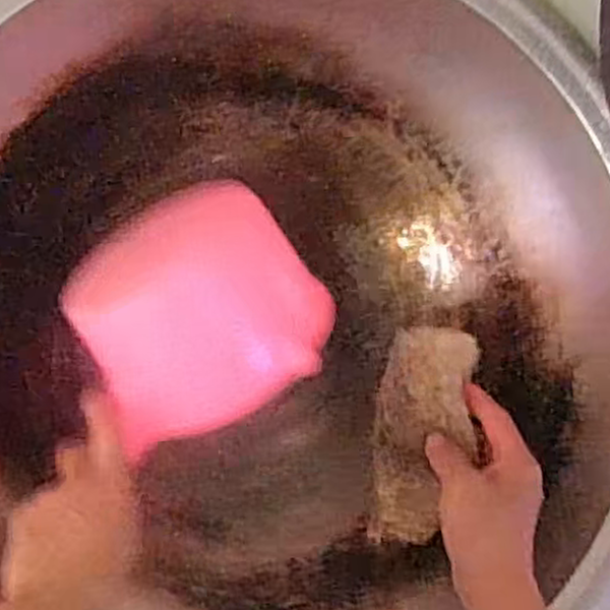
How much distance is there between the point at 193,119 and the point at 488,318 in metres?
0.28

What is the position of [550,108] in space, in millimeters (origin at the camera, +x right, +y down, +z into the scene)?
(166, -133, 537)

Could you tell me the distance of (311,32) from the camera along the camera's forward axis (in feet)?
1.86

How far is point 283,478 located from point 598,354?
0.26 m

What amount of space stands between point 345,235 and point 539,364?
18.3 cm

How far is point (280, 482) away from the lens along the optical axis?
61.2 cm

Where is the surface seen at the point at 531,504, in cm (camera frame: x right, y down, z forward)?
(14.1, 12.5, 48.6)

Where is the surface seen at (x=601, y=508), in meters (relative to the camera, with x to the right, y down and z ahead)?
(0.199, 0.138, 0.528)

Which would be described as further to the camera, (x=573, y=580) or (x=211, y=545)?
(x=211, y=545)

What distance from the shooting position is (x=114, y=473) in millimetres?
465

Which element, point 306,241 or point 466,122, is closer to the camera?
point 466,122

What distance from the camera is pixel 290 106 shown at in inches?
23.59

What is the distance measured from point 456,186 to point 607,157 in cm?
11.4

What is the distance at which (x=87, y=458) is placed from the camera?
1.553ft

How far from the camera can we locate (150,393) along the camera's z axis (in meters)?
0.50

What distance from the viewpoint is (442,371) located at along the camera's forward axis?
0.53m

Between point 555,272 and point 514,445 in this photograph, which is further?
point 555,272

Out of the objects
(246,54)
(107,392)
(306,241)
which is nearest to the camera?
(107,392)

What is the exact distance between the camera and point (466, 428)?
1.727 feet

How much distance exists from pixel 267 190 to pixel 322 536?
281 mm

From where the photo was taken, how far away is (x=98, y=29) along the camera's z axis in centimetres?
51.4

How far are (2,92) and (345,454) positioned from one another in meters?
0.38

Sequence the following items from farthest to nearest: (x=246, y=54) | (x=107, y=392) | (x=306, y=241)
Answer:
(x=306, y=241) > (x=246, y=54) > (x=107, y=392)
